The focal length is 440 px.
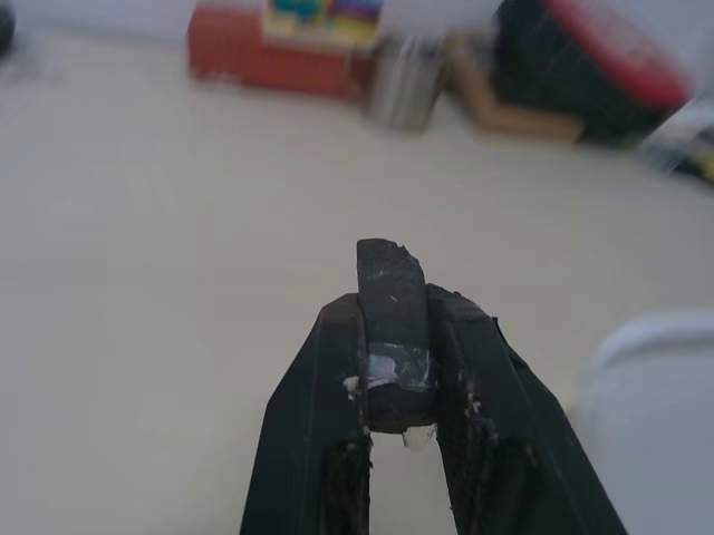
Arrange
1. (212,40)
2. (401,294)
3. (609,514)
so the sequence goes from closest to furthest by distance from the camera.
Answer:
(609,514) → (401,294) → (212,40)

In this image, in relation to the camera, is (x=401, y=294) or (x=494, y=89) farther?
(x=494, y=89)

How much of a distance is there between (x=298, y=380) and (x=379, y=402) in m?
0.015

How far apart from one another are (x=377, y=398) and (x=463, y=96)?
512 mm

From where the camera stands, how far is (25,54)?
0.445 metres

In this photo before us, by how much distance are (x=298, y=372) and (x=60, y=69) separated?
51.3 centimetres

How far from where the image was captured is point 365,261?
91mm

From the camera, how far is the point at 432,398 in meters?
0.074

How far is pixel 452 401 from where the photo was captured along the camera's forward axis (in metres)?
0.068

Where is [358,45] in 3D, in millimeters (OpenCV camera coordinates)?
(2, -221, 430)

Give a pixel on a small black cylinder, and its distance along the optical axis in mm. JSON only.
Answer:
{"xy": [393, 322], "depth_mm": 79}

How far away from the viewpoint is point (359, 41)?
0.432 meters

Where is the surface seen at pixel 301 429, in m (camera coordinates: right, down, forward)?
(-0.008, 0.022, 0.060)

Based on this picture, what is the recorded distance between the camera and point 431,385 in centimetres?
7.4

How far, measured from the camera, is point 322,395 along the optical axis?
2.48 inches

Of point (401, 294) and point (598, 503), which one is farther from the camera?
point (401, 294)

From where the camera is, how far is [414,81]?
1.321ft
